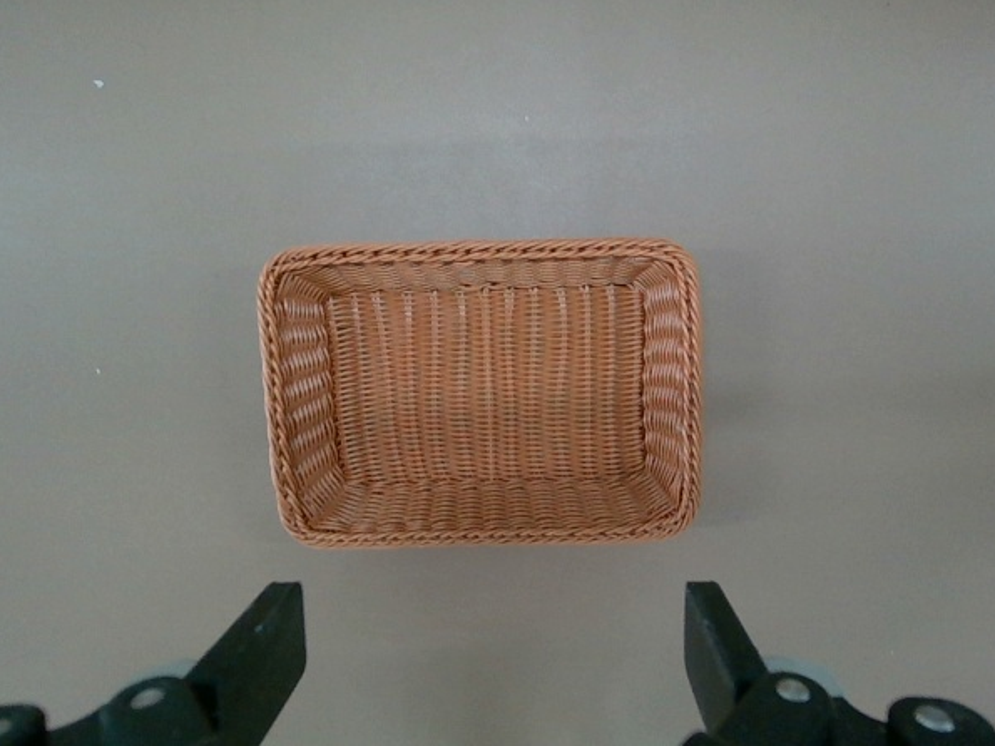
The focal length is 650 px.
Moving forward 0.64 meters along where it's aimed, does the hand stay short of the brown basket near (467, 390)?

No

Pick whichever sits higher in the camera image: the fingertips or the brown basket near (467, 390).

The brown basket near (467, 390)

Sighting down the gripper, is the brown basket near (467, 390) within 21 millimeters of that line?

No

